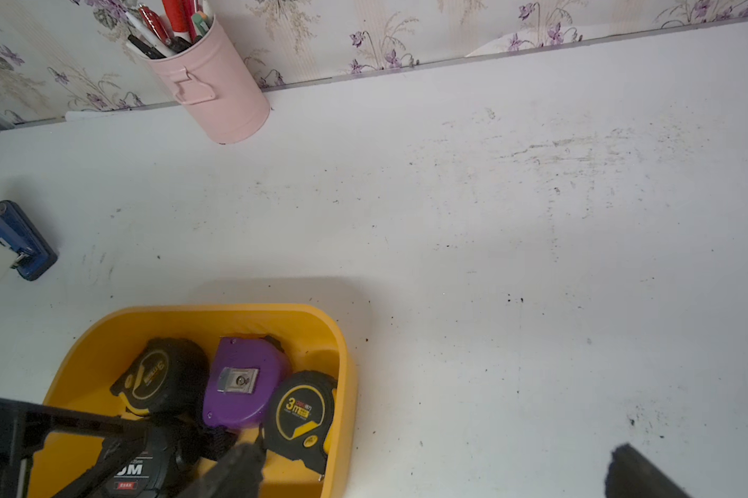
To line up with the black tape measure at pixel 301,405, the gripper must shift left.
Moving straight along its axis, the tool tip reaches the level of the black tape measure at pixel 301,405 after 138 mm.
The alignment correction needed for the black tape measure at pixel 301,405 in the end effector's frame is 99 mm left and 129 mm down.
